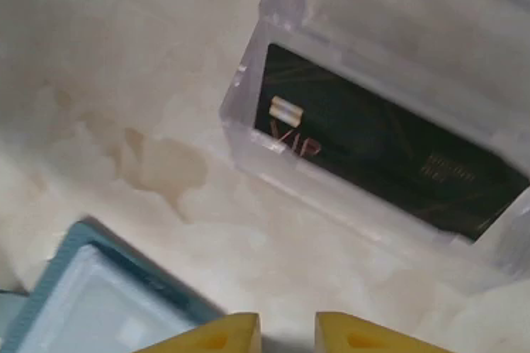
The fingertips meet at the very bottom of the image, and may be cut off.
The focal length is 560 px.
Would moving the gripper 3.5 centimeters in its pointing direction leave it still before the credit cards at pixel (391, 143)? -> yes
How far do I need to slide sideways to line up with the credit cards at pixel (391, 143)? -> From here, 3 centimeters to the right.
